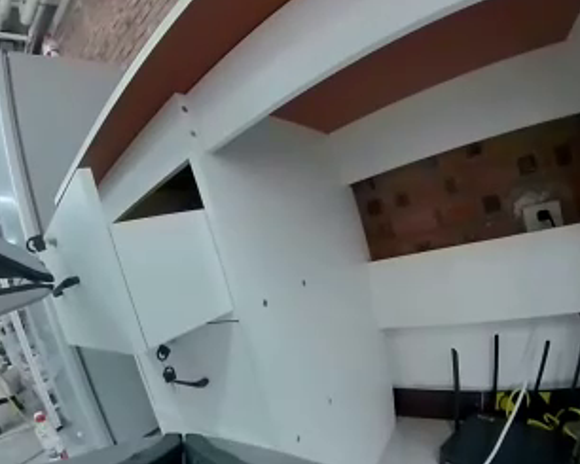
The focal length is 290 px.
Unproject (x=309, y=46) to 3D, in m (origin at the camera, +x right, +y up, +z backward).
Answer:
(0.025, 0.156, -0.240)

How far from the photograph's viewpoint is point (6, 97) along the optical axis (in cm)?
61.3

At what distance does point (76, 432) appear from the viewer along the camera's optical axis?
28.99 inches

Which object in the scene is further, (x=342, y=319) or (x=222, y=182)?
(x=342, y=319)

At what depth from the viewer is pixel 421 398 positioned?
675 millimetres

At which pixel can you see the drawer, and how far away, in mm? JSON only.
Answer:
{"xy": [169, 273], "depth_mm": 254}

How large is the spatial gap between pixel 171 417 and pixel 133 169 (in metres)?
0.444

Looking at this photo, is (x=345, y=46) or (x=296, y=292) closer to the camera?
(x=345, y=46)

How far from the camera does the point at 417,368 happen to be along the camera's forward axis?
0.669 meters

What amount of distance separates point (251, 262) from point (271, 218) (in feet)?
0.261

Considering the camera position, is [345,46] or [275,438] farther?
[275,438]

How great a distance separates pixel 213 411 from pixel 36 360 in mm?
1132

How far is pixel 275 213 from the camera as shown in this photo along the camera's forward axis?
39.9 cm

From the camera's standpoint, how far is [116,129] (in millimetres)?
313

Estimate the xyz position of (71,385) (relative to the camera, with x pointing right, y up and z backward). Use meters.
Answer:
(-0.645, -0.463, -0.610)

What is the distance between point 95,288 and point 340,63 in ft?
0.974

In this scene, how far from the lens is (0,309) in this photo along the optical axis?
18.0 centimetres

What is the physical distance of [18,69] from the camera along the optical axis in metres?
0.666
